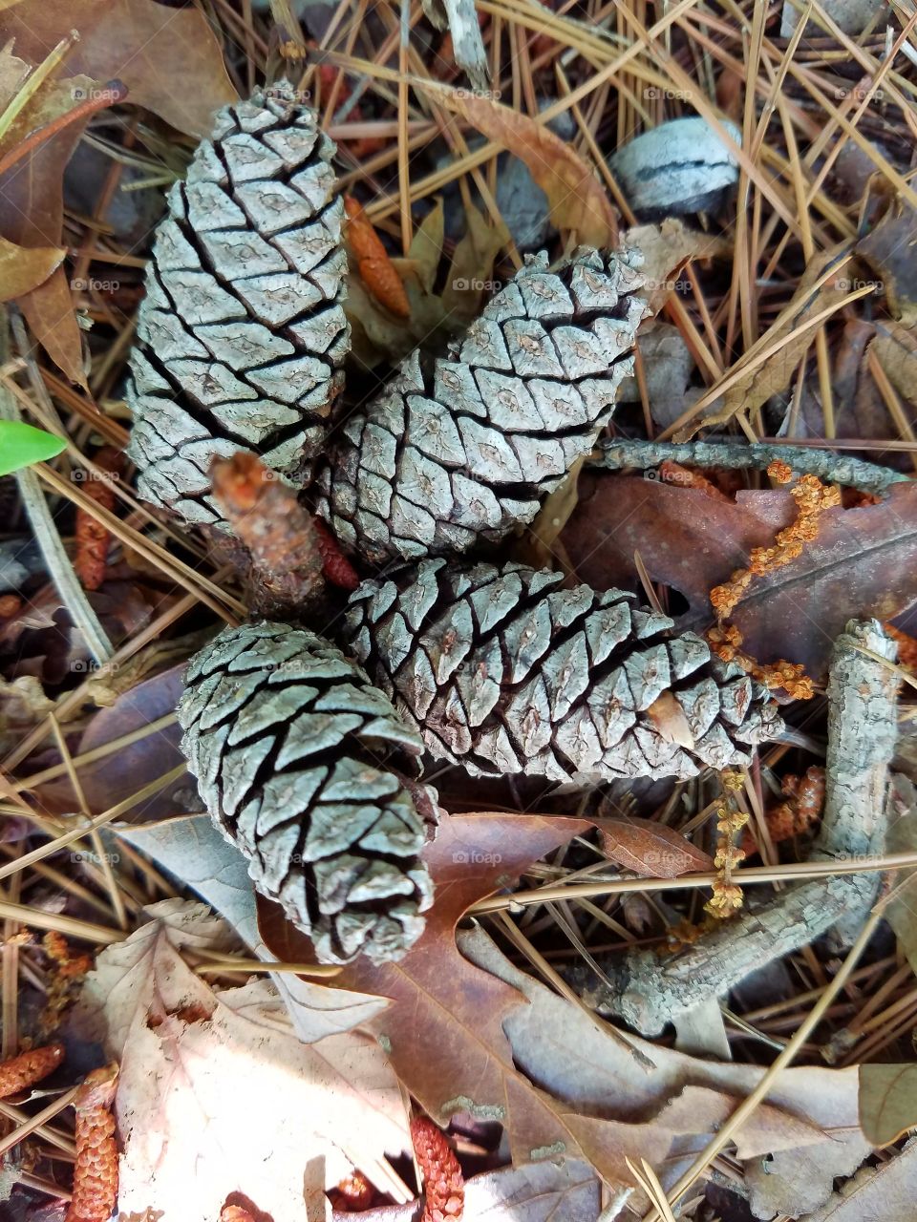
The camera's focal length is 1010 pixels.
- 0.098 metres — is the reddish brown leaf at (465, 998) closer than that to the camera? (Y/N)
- N
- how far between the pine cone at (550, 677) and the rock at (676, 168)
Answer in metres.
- 0.101 metres
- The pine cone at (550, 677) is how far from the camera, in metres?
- 0.154 metres
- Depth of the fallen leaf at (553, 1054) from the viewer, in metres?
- 0.182 metres
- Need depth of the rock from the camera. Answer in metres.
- 0.186 metres
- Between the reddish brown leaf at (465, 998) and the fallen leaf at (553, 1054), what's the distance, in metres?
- 0.021 metres
